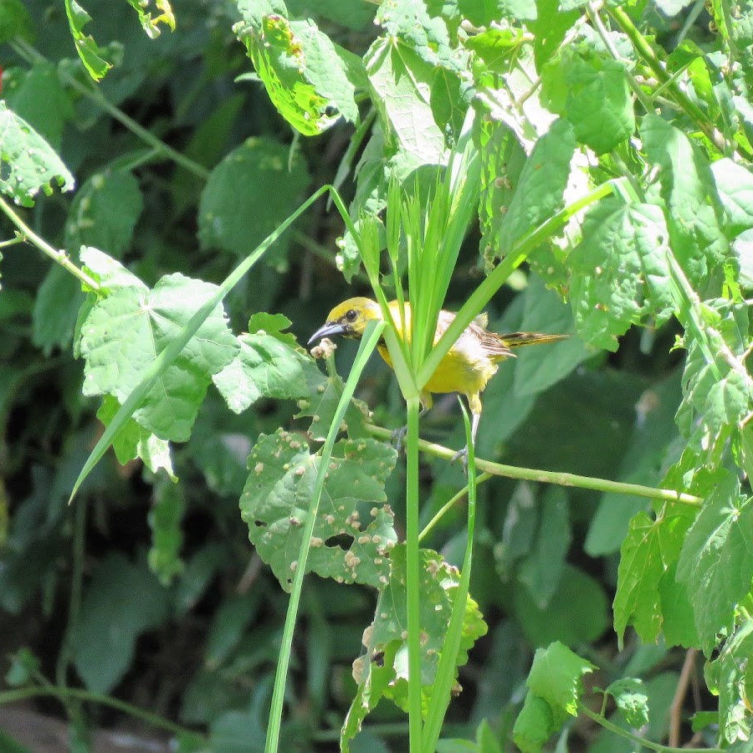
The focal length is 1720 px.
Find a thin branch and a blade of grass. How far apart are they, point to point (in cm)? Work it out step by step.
Thin branch: at (551, 475), depth ~ 118.1 cm
Blade of grass: at (182, 342), depth ~ 108.1 cm
Difference in the image plane ~ 25.1 cm
Depth difference = 118.1 - 108.1 = 10.0 cm
Distance = sqrt(difference in the image plane**2 + depth difference**2) = sqrt(25.1**2 + 10.0**2) = 27.0 cm
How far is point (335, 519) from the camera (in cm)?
120.4
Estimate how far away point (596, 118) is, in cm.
103.6
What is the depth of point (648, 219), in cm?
102.4
